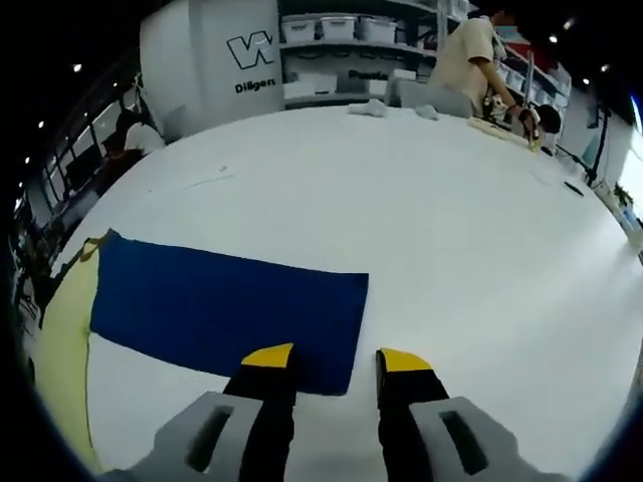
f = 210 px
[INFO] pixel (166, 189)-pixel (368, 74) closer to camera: Pixel (166, 189)
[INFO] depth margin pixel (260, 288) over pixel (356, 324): 0.9 inches
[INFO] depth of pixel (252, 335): 5.1 inches
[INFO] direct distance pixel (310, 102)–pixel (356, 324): 89.8 inches
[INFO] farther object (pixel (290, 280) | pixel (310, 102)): Pixel (310, 102)
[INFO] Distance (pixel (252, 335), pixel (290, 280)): 2.1 inches
